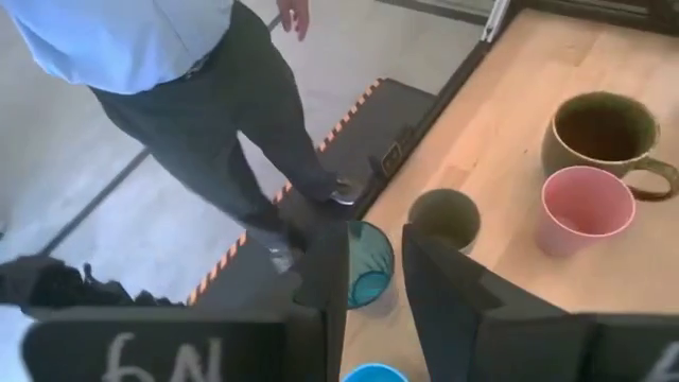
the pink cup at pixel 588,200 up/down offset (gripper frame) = 3.7 in down
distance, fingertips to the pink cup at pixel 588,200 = 16.0 in
